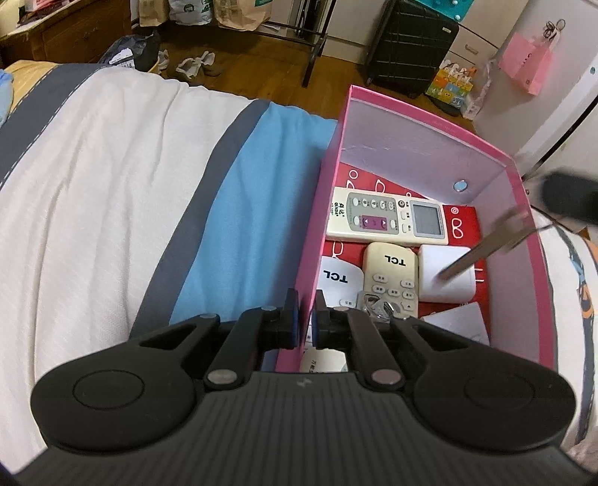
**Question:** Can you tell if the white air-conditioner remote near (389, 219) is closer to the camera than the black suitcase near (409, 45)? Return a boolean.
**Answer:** True

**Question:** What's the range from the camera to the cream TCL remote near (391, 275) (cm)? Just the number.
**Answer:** 23.7

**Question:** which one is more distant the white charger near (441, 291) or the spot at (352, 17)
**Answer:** spot at (352, 17)

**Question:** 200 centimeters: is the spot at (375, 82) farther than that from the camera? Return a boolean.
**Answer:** False

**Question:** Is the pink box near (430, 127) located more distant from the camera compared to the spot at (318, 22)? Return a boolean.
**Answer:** False

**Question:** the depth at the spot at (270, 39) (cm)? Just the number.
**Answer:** 131.8

